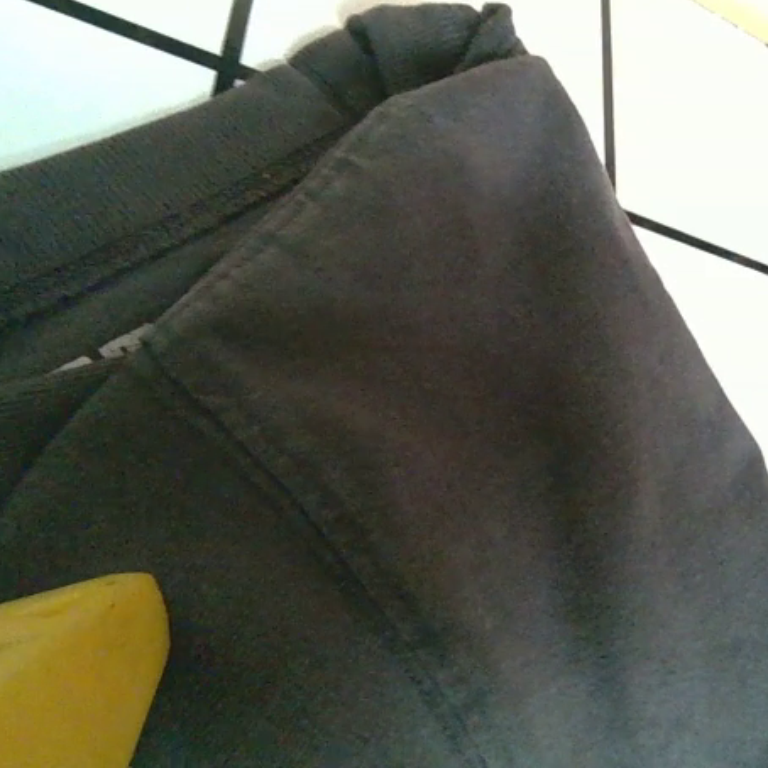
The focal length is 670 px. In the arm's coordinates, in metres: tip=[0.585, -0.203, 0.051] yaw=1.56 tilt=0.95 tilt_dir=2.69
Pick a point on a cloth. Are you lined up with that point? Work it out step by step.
Cloth: at (454, 379)
Where the gripper would land, going straight down: (430, 611)
Gap right in the picture ≈ 0.003 m
Gap up in the picture ≈ 0.041 m
Picture right, in the arm's axes = (cos(yaw), sin(yaw)) = (cos(1.56), sin(1.56)) = (0.011, 1.000)
Picture up, in the arm's axes = (-sin(yaw), cos(yaw)) = (-1.000, 0.011)
Move = gap right × picture right + gap up × picture up = 0.003 × (0.011, 1.000) + 0.041 × (-1.000, 0.011) = (-0.041, 0.003) m
New position = tip + move = (0.585, -0.203) + (-0.041, 0.003) = (0.544, -0.200) m
Length of the move = √((-0.041)² + 0.003²) = 0.041 m
Lined up (within 0.02 m)? 0.041 ≥ 0.02, so no
